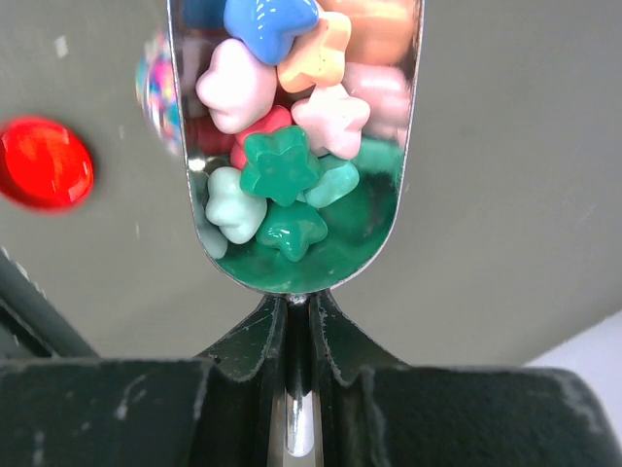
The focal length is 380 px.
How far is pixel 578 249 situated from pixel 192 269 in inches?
18.38

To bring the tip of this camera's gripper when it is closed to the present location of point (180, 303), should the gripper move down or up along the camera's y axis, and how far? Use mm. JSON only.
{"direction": "down", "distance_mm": 41}

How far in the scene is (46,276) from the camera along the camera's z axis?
0.304 meters

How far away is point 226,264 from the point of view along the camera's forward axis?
0.389ft

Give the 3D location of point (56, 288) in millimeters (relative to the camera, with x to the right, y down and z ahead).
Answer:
(-209, 43, 310)

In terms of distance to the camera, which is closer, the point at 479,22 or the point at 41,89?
the point at 41,89

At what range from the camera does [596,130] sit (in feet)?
1.342

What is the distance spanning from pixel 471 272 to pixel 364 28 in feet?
1.270

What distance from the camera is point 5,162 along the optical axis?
0.261 meters

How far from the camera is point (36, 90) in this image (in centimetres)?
25.3

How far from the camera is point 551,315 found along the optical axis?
20.34 inches

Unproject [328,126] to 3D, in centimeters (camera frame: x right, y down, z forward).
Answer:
(0.5, -3.3, 11.4)

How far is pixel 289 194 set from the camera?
0.374ft

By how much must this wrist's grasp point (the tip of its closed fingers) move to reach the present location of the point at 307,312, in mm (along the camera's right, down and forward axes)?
(3, 3, -32)

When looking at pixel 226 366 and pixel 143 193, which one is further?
pixel 143 193

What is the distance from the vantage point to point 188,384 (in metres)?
0.032

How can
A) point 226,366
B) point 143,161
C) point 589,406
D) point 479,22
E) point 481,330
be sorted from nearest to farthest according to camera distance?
1. point 589,406
2. point 226,366
3. point 143,161
4. point 479,22
5. point 481,330

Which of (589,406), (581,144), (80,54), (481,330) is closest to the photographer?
(589,406)

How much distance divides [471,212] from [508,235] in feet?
0.221

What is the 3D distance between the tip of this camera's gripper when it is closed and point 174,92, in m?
0.122

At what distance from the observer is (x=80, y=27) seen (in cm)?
24.6

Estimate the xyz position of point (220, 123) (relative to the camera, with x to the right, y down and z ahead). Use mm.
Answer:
(-26, -33, 110)

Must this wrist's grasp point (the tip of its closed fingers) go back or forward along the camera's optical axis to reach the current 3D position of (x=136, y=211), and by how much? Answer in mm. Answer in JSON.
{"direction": "forward", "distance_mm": 155}

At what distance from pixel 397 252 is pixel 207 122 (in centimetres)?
31.4

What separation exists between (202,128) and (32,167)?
0.747ft

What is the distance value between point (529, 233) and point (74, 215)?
463 mm
